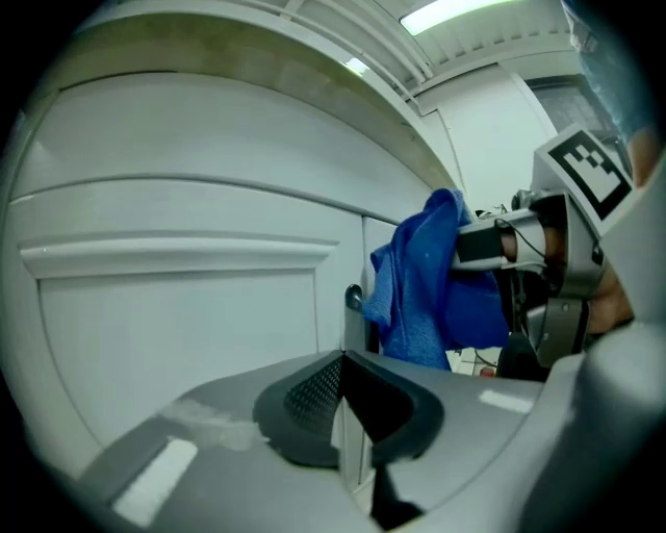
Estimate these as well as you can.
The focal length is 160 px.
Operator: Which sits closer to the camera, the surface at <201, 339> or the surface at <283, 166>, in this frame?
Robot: The surface at <201, 339>
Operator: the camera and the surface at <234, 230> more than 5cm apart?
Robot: Yes
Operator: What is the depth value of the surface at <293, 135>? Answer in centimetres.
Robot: Around 8.6cm
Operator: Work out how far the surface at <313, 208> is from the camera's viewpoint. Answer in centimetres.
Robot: Around 9.9cm
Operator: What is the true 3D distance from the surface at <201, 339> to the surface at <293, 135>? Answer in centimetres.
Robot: Around 13.7cm
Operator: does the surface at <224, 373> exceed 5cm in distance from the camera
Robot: Yes
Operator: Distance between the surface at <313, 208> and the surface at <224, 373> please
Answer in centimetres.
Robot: Around 11.6cm
